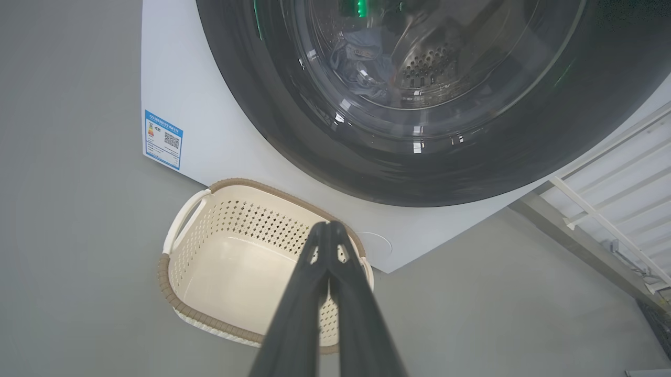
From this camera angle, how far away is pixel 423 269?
686mm

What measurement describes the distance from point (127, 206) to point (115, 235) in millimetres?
54

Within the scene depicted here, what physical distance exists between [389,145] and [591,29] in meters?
0.23

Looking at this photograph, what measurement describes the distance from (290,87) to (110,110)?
1.501 feet

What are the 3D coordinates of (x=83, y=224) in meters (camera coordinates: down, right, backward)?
(0.063, -0.385, -0.372)

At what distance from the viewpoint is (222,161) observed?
17.06 inches

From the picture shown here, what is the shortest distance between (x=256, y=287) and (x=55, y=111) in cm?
50.1

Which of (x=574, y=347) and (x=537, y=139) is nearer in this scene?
(x=537, y=139)

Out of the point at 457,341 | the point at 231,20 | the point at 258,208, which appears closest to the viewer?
the point at 231,20

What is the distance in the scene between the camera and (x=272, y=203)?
442 millimetres

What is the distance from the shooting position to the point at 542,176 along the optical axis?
31.8cm

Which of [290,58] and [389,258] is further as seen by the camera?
[389,258]

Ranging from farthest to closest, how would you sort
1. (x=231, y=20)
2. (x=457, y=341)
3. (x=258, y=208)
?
(x=457, y=341), (x=258, y=208), (x=231, y=20)

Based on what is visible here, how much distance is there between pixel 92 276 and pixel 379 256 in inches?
19.30

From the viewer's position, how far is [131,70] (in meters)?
0.57

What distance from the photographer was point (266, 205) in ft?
1.46

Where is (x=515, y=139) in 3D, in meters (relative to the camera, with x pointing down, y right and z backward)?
(-0.052, 0.210, -0.293)

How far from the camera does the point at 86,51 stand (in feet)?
1.82

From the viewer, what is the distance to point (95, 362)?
0.29 metres

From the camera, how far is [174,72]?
0.34m

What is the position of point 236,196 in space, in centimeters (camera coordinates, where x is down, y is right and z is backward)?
(2.2, -16.4, -42.1)

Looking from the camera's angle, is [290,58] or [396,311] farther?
[396,311]

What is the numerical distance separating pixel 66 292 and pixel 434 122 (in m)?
0.54
